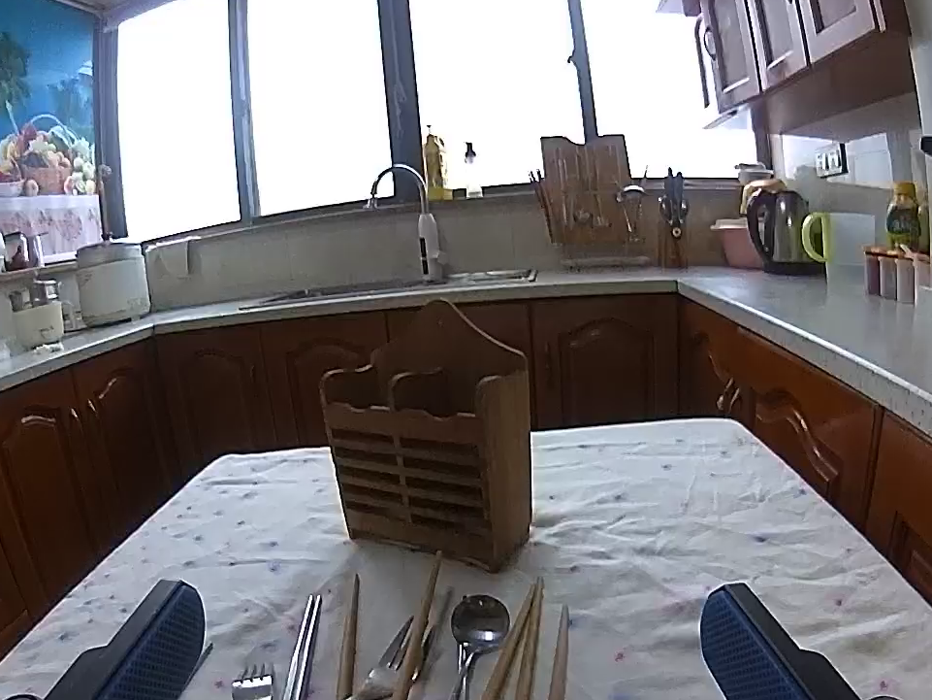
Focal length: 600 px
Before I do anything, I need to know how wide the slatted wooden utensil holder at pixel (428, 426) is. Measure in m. 0.158 m
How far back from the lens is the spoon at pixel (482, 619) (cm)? 33.9 cm
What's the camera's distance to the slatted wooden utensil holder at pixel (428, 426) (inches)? 16.4 in
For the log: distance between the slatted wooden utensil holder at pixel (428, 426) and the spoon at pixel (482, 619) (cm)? 14.0 cm
